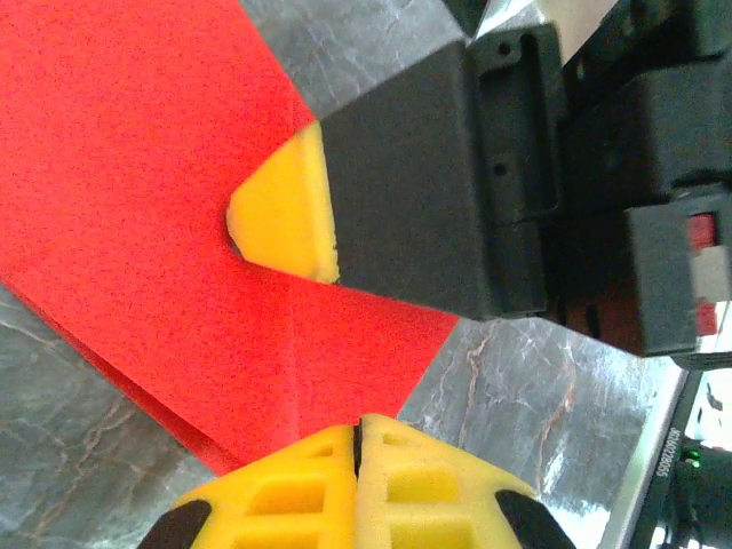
the paper at <137, 206> camera distance ... 11 centimetres
the spot at pixel <646, 209> vs the spot at pixel <69, 287> closest ... the spot at pixel <646, 209>
range to the spot at pixel <413, 430> ... 8 centimetres
the spot at pixel <46, 190> depth from viewpoint ... 10 centimetres
distance from camera to the spot at pixel <370, 522> ... 6 centimetres
